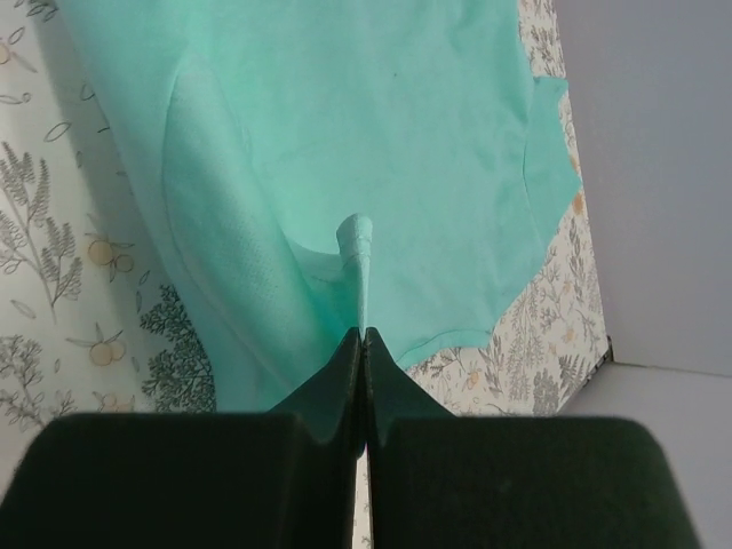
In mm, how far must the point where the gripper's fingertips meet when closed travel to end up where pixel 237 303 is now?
45

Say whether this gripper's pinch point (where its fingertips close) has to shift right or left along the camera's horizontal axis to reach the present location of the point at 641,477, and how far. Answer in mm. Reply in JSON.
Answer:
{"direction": "right", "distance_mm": 20}

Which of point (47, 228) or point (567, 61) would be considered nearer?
point (47, 228)

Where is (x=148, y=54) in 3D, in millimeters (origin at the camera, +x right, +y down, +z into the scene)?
(-85, -87, 172)

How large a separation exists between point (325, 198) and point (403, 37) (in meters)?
0.150

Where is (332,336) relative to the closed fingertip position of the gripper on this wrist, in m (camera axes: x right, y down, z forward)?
(-0.010, 0.000, 0.004)

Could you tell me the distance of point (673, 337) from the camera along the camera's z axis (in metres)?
0.572

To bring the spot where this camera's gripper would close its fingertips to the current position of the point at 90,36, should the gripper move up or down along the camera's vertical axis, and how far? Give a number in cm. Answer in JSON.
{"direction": "up", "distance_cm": 11.2}

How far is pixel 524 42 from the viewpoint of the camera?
462 millimetres

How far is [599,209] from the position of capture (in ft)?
1.885

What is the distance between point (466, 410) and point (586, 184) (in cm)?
35.2

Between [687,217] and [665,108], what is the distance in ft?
0.417

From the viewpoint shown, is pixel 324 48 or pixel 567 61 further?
pixel 567 61

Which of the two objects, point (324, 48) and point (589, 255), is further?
point (589, 255)

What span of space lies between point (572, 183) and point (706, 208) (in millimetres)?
144

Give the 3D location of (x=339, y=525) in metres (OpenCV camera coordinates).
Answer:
(-0.004, 0.037, 0.067)

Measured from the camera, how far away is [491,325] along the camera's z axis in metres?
0.422

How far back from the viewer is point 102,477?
0.031m

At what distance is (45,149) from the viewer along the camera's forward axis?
0.193 meters

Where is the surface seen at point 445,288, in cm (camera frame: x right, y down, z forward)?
(6.6, 0.8, 37.4)

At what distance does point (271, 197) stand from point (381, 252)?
0.095 m

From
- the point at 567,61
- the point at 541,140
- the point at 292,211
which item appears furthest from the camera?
the point at 567,61

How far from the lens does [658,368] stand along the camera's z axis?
0.600 metres

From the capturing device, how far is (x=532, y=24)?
18.61 inches

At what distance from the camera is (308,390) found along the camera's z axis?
0.303 ft

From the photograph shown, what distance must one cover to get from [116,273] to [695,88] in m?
0.564

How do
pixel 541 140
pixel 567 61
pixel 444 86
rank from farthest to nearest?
pixel 567 61 → pixel 541 140 → pixel 444 86
